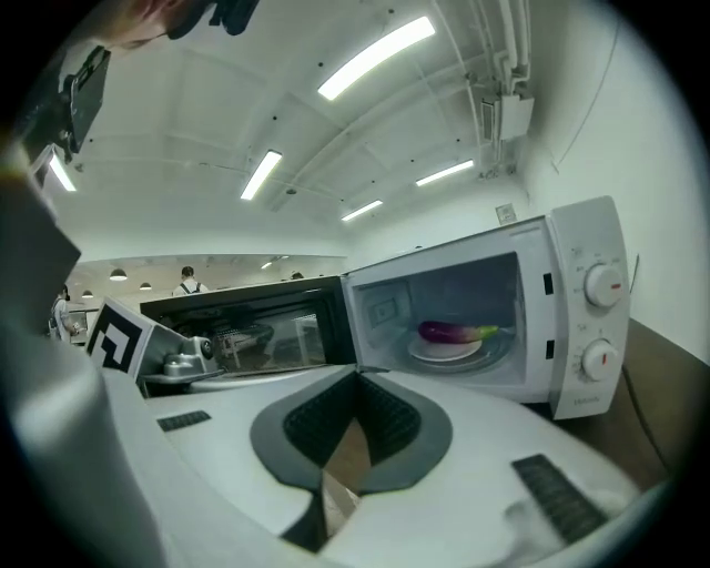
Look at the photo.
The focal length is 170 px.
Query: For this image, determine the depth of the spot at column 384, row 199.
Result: The camera is 4.228 m from the spot at column 384, row 199.
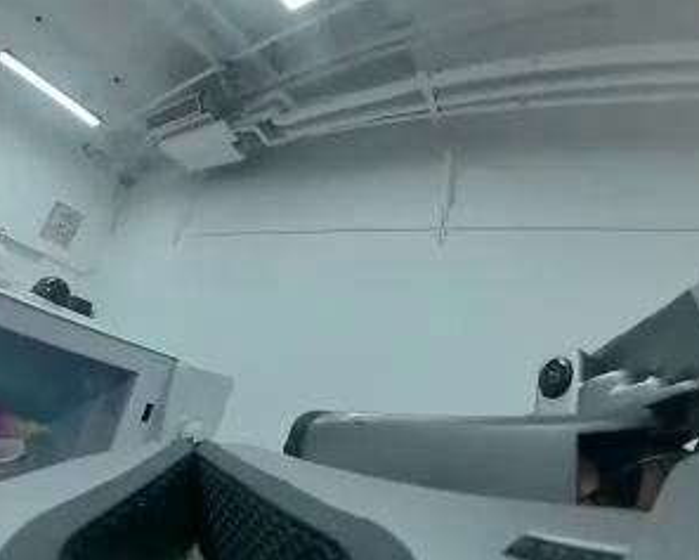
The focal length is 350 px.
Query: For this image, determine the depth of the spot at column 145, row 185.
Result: The camera is 4.052 m from the spot at column 145, row 185.
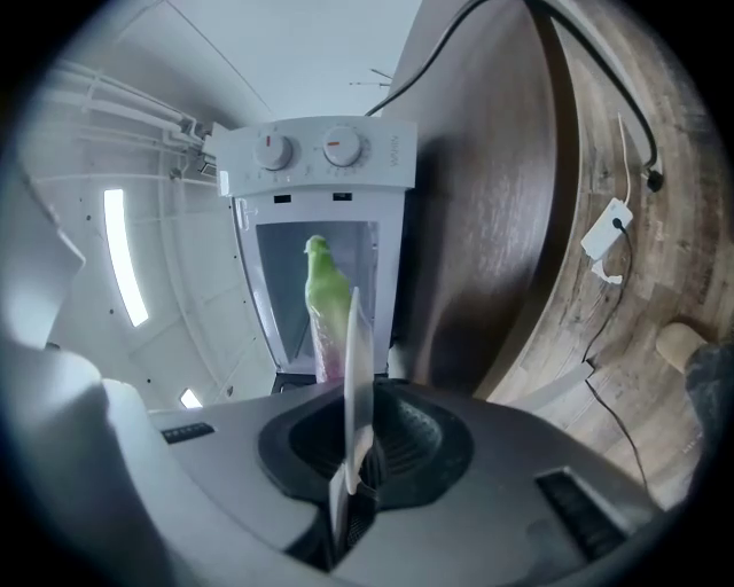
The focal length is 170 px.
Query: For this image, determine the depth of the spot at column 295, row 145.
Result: The camera is 0.144 m from the spot at column 295, row 145.
